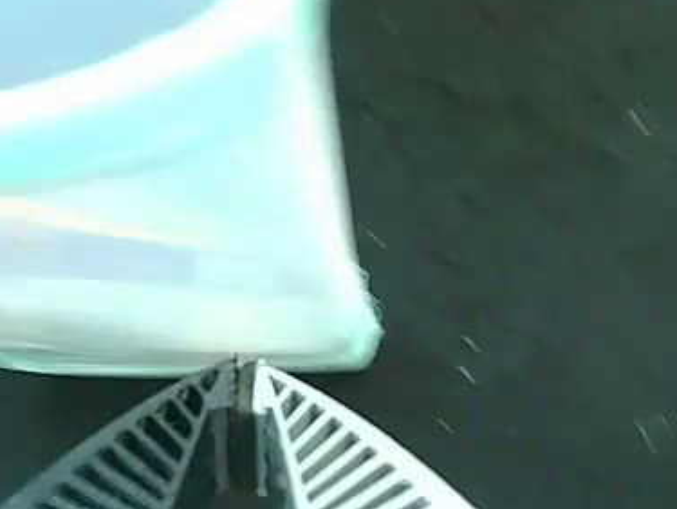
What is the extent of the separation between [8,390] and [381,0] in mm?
198

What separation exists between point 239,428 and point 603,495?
16.8 cm

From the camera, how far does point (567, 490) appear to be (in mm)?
255

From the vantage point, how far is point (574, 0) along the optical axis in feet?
0.977

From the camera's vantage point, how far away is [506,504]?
25.6 centimetres

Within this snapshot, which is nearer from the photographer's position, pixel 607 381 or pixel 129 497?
pixel 129 497

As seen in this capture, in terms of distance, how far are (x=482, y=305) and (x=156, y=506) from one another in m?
0.188

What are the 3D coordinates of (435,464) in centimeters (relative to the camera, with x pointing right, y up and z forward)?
(3.1, -6.8, 26.2)

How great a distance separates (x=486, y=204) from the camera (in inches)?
11.12

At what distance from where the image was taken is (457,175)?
0.939ft

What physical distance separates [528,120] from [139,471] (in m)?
0.218

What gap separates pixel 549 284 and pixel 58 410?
175 mm

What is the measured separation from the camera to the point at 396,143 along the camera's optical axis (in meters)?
0.293

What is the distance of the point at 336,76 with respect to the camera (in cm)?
30.2

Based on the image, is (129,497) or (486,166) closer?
(129,497)

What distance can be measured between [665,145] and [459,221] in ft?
0.239

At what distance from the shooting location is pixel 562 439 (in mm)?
259

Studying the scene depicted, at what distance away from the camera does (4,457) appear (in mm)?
282

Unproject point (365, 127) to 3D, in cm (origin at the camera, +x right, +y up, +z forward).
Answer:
(1.0, 4.6, 29.6)

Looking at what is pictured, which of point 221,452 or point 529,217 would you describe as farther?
point 529,217

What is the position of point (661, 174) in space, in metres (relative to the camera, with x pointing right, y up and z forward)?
(0.108, 0.027, 0.278)
